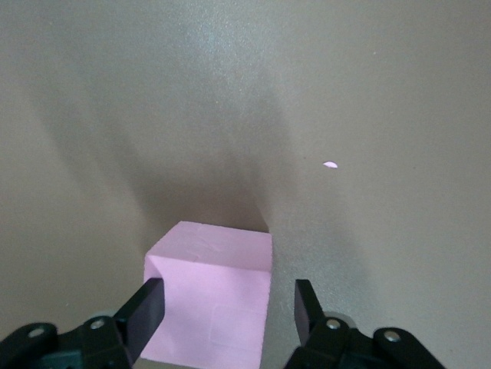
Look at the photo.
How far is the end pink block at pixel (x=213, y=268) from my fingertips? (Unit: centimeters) 3.0 cm
